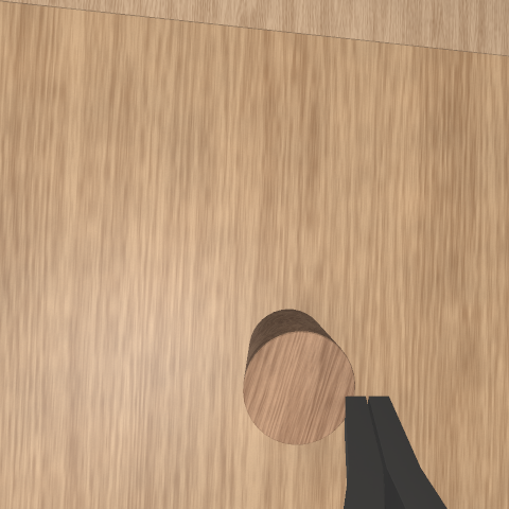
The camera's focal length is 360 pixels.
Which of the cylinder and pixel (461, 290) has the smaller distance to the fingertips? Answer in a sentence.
It's the cylinder.

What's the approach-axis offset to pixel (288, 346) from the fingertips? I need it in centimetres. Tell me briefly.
Around 3.6 cm to go.

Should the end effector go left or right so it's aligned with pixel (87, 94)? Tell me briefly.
Left, that's it.

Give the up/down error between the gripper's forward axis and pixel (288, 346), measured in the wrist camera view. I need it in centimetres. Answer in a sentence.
You need 0.7 cm up.

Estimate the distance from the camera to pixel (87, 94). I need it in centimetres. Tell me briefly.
Looks like 22.2 cm.

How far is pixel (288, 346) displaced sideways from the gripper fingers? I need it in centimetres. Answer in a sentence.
I'd say 2.9 cm left.

